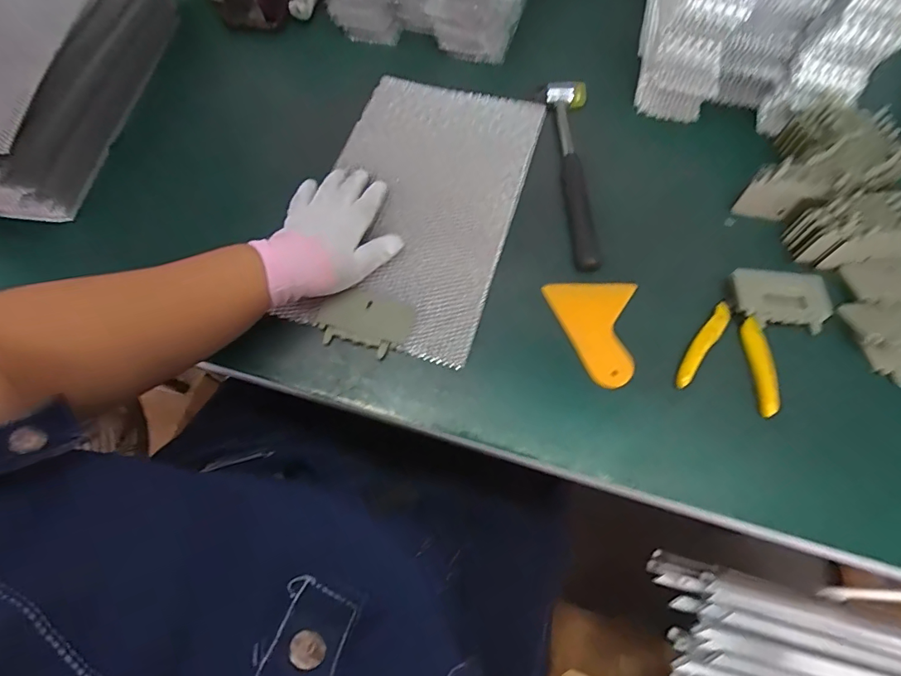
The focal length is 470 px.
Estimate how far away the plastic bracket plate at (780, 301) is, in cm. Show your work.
Endpoints: (733, 297), (832, 306)
True size ≈ 9.1 cm
Size in pixels = √((832 - 733)² + (306 - 297)²) = 99 px
Distance = focal length × true size / size in pixels = 470 × 9.1 / 99 = 43.2 cm
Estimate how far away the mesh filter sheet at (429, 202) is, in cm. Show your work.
Endpoints: (462, 90), (378, 356)
True size ≈ 29.2 cm
Size in pixels = √((462 - 378)² + (356 - 90)²) = 279 px
Distance = focal length × true size / size in pixels = 470 × 29.2 / 279 = 49.2 cm
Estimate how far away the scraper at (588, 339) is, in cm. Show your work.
Endpoints: (607, 282), (607, 389)
True size ≈ 9.7 cm
Size in pixels = 389 - 282 = 107 px
Distance = focal length × true size / size in pixels = 470 × 9.7 / 107 = 42.6 cm
